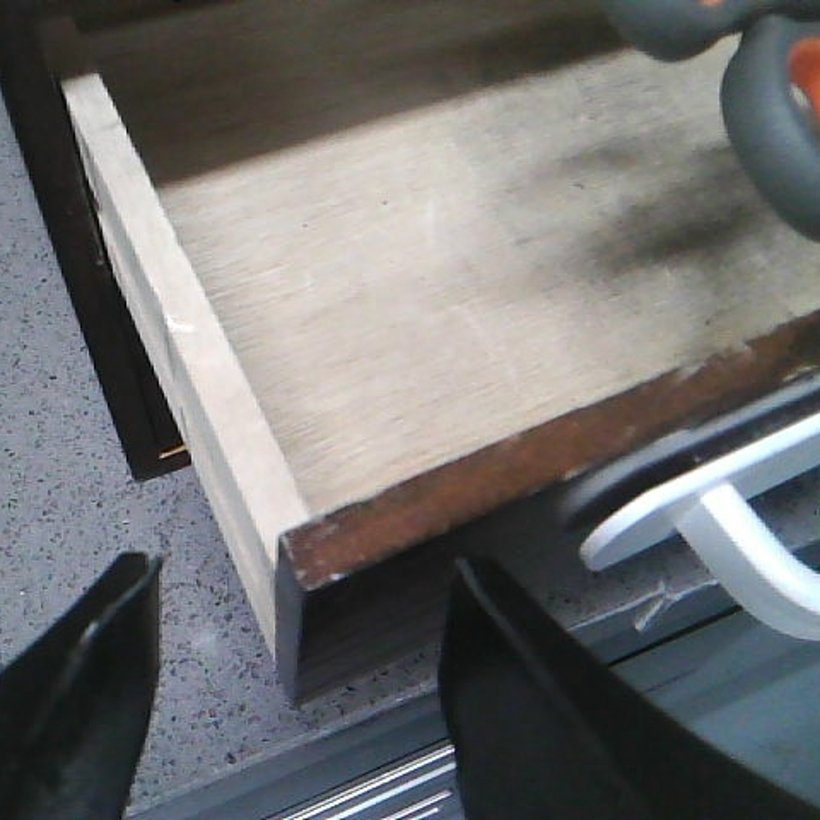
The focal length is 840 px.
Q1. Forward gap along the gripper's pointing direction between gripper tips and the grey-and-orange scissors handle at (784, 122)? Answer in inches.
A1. 3 inches

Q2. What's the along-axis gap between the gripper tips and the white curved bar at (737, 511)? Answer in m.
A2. 0.03 meters

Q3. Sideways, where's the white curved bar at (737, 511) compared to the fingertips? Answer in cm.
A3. right: 8 centimeters

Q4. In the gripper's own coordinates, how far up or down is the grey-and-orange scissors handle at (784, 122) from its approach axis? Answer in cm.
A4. up: 6 centimeters

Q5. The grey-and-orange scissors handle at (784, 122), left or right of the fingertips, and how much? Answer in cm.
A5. right: 9 centimeters

